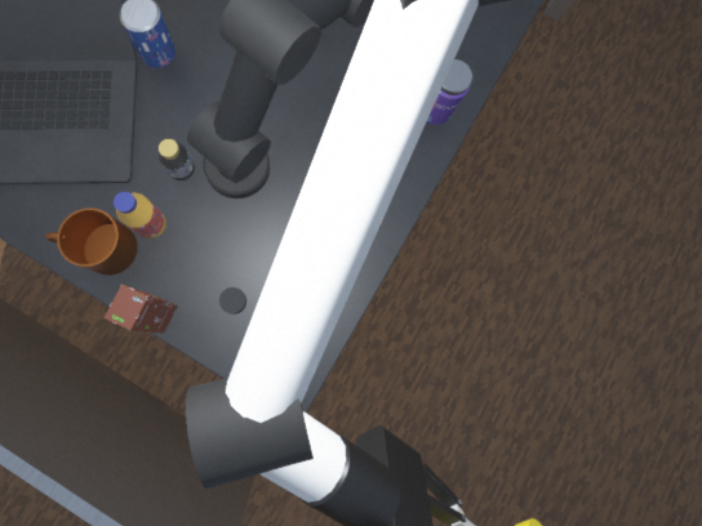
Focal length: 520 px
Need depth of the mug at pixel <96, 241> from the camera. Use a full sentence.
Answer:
The mug at pixel <96, 241> has a depth from the camera of 0.865 m.
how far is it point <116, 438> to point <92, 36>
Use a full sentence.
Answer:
A straight line from point <116, 438> to point <92, 36> would be 0.745 m long.
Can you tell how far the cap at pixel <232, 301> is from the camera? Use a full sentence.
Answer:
Looking through the camera, the cap at pixel <232, 301> is about 0.851 m away.
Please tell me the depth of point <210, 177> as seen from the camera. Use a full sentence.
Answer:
By my estimate, point <210, 177> is 0.871 m from the camera.
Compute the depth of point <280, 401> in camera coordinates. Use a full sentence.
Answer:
Point <280, 401> is at a depth of 0.329 m.
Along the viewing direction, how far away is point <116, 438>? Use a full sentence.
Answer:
In this image, the depth of point <116, 438> is roughly 0.997 m.
